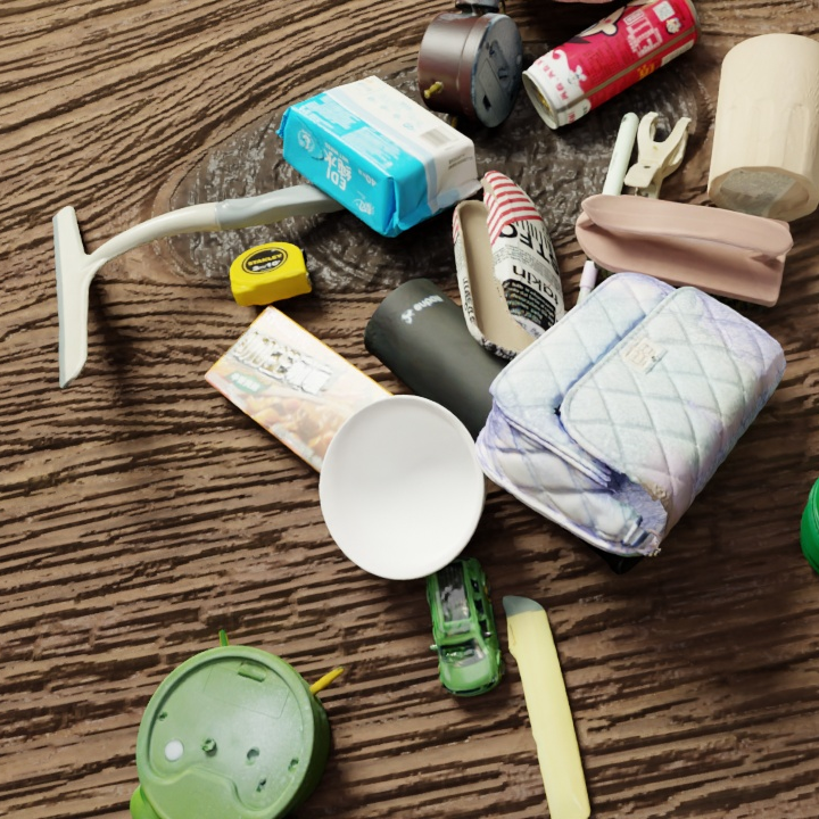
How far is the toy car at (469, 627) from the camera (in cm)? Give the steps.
Opposite edges: (450, 563), (476, 695)
Physical size parallel to the image plane ≈ 8.8 cm
Size in pixels = sqrt((476 - 450)^2 + (695 - 563)^2) = 135 px
Focal length ≈ 1040 px
Depth = focal length * physical size / size in pixels = 1040 * 8.8 / 135 = 67.8 cm
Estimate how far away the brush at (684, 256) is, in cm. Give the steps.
Opposite edges: (576, 220), (784, 267)
Physical size parallel to the image plane ≈ 14.6 cm
Size in pixels = sqrt((784 - 576)^2 + (267 - 220)^2) = 213 px
Depth = focal length * physical size / size in pixels = 1040 * 14.6 / 213 = 71.3 cm
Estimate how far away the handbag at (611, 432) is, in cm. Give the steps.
Opposite edges: (703, 291), (540, 514)
Physical size parallel to the image plane ≈ 17.1 cm
Size in pixels = sqrt((703 - 540)^2 + (514 - 291)^2) = 276 px
Depth = focal length * physical size / size in pixels = 1040 * 17.1 / 276 = 64.4 cm
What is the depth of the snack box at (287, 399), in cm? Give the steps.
Opposite edges: (236, 340), (343, 425)
Physical size parallel to the image plane ≈ 9.9 cm
Size in pixels = sqrt((343 - 236)^2 + (425 - 340)^2) = 137 px
Depth = focal length * physical size / size in pixels = 1040 * 9.9 / 137 = 75.2 cm
